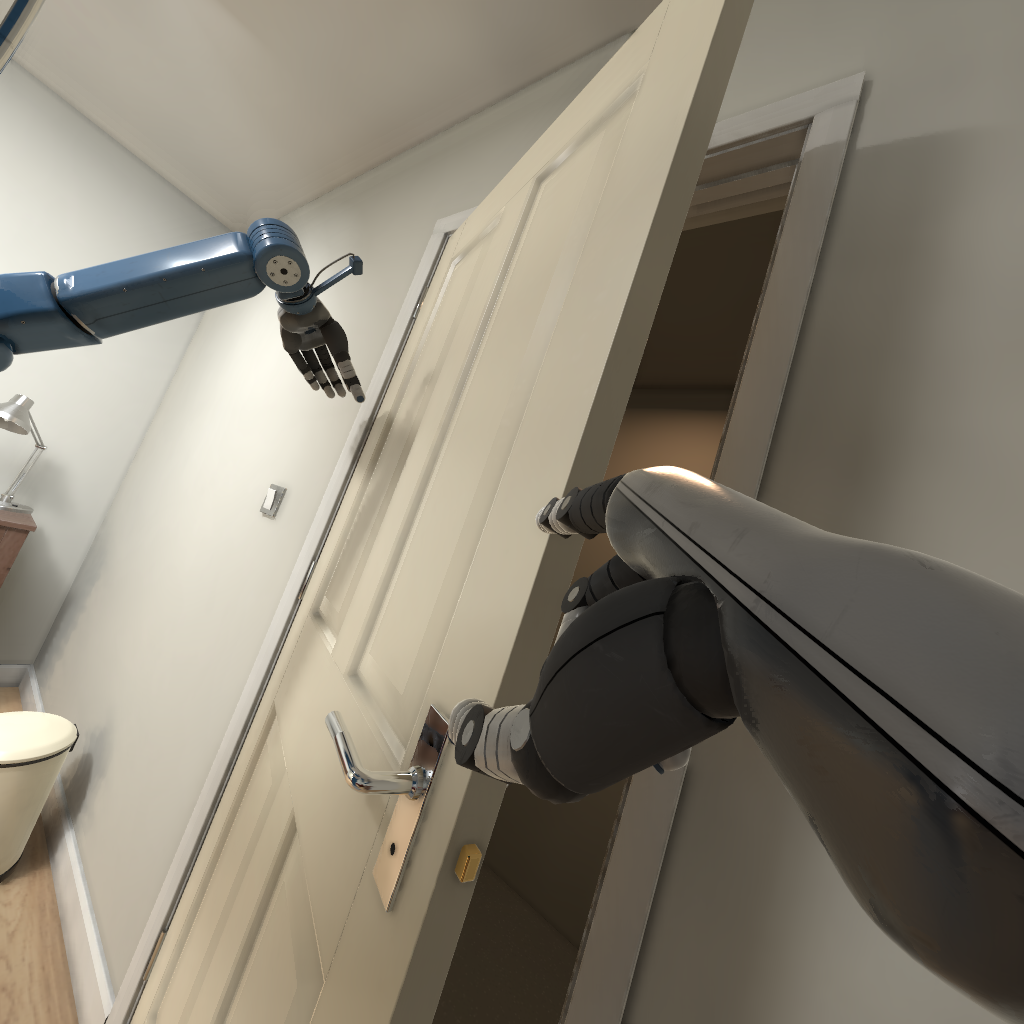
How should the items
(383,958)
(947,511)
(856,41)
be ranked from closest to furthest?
(383,958) → (947,511) → (856,41)

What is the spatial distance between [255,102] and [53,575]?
85.72 inches

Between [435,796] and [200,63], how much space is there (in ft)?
7.217

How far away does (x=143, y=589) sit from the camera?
4.880ft

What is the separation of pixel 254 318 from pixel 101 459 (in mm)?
1083

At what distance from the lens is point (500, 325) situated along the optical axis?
0.604 m

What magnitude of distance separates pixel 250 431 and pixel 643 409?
168.3 cm

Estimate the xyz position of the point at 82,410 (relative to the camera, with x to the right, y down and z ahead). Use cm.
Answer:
(-197.8, -46.8, 191.2)

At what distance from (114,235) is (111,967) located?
8.645ft

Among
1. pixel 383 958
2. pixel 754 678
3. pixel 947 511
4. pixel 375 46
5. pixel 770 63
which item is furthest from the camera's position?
pixel 375 46

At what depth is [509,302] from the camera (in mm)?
608

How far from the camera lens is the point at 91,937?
0.979 m

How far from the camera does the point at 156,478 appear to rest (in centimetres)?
178.9

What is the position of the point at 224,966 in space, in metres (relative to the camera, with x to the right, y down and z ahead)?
(-0.389, 0.615, 0.562)

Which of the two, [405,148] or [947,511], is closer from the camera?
[947,511]

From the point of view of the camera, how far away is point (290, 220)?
187.8 centimetres

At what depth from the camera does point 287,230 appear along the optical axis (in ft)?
2.142

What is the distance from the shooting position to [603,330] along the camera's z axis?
0.387 m

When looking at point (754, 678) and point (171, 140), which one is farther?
point (171, 140)

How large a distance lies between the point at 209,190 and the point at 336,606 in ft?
7.740

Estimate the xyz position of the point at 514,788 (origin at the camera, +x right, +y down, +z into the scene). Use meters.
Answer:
(0.011, 1.219, 1.829)

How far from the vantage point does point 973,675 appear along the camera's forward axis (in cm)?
5.6

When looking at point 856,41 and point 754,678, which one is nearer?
point 754,678
